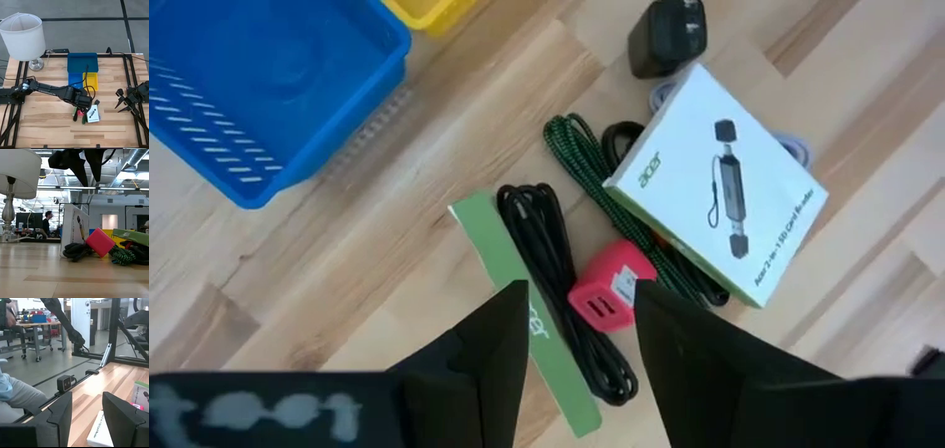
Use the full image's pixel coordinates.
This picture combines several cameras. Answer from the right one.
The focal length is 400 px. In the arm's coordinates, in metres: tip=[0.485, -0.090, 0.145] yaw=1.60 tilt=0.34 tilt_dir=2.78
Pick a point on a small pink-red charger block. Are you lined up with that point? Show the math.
Small pink-red charger block: at (612, 288)
Where the gripper would land: (538, 253)
Error right in the image ≈ 0.037 m
Error up in the image ≈ -0.016 m
Image right, in the arm's axes = (cos(yaw), sin(yaw)) = (cos(1.60), sin(1.60)) = (-0.029, 1.000)
Image up, in the arm's axes = (-sin(yaw), cos(yaw)) = (-1.000, -0.029)
Move = error right × image right + error up × image up = 0.037 × (-0.029, 1.000) + (-0.016) × (-1.000, -0.029) = (0.015, 0.037) m
Target = tip + move = (0.485, -0.090) + (0.015, 0.037) = (0.500, -0.053) m
Length of the move = √(0.015² + 0.037²) = 0.040 m
Lined up (within 0.02 m)? 0.040 ≥ 0.02, so no
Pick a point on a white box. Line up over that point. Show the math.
White box: at (718, 181)
Where the gripper would land: (538, 253)
Error right in the image ≈ 0.096 m
Error up in the image ≈ 0.041 m
Image right, in the arm's axes = (cos(yaw), sin(yaw)) = (cos(1.60), sin(1.60)) = (-0.029, 1.000)
Image up, in the arm's axes = (-sin(yaw), cos(yaw)) = (-1.000, -0.029)
Move = error right × image right + error up × image up = 0.096 × (-0.029, 1.000) + 0.041 × (-1.000, -0.029) = (-0.044, 0.095) m
Target = tip + move = (0.485, -0.090) + (-0.044, 0.095) = (0.441, 0.005) m
Length of the move = √((-0.044)² + 0.095²) = 0.105 m
Already lined up (within 0.02 m)? 0.105 ≥ 0.02, so no
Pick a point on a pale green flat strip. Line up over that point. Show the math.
Pale green flat strip: at (550, 355)
Where the gripper would land: (538, 253)
Error right in the image ≈ -0.001 m
Error up in the image ≈ -0.038 m
Image right, in the arm's axes = (cos(yaw), sin(yaw)) = (cos(1.60), sin(1.60)) = (-0.029, 1.000)
Image up, in the arm's axes = (-sin(yaw), cos(yaw)) = (-1.000, -0.029)
Move = error right × image right + error up × image up = -0.001 × (-0.029, 1.000) + (-0.038) × (-1.000, -0.029) = (0.038, 0.000) m
Target = tip + move = (0.485, -0.090) + (0.038, 0.000) = (0.523, -0.090) m
Length of the move = √(0.038² + 0.000²) = 0.038 m
Already lined up (within 0.02 m)? 0.038 ≥ 0.02, so no
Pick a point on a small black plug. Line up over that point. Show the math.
Small black plug: at (669, 30)
Where the gripper would land: (538, 253)
Error right in the image ≈ 0.069 m
Error up in the image ≈ 0.122 m
Image right, in the arm's axes = (cos(yaw), sin(yaw)) = (cos(1.60), sin(1.60)) = (-0.029, 1.000)
Image up, in the arm's axes = (-sin(yaw), cos(yaw)) = (-1.000, -0.029)
Move = error right × image right + error up × image up = 0.069 × (-0.029, 1.000) + 0.122 × (-1.000, -0.029) = (-0.124, 0.065) m
Target = tip + move = (0.485, -0.090) + (-0.124, 0.065) = (0.361, -0.025) m
Length of the move = √((-0.124)² + 0.065²) = 0.140 m
Already lined up (within 0.02 m)? 0.140 ≥ 0.02, so no
